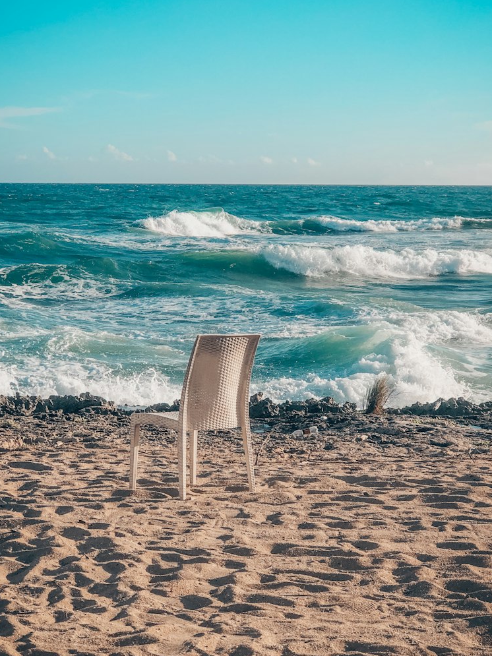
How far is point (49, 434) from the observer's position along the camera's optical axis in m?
6.43

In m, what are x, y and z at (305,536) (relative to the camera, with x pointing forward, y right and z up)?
(3.97, 0.33, -1.18)

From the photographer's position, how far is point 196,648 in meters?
2.79

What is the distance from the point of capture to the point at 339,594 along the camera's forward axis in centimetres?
329

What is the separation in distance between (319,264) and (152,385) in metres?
13.6

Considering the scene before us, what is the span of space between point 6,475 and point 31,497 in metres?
0.60

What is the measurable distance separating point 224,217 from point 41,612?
1280 inches

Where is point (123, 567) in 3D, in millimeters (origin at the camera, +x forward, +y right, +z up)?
(3527, -615, -1206)

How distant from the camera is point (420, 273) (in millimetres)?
21697

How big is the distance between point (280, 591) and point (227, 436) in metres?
3.35

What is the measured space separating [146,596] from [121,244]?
2278cm

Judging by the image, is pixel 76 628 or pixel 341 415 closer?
pixel 76 628

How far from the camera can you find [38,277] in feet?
60.7

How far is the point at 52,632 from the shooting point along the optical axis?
2.89 meters

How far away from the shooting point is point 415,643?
2843 millimetres

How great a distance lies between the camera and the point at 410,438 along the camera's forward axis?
21.4ft

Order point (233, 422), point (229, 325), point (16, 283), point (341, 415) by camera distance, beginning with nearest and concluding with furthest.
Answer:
point (233, 422)
point (341, 415)
point (229, 325)
point (16, 283)

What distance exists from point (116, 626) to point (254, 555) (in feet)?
3.14

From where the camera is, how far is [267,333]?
1215 centimetres

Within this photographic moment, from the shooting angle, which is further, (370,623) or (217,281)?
(217,281)

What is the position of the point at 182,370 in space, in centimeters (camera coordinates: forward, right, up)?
(958, -87, -57)

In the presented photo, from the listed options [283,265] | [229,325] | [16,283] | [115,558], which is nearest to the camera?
[115,558]

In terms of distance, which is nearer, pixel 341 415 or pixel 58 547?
pixel 58 547
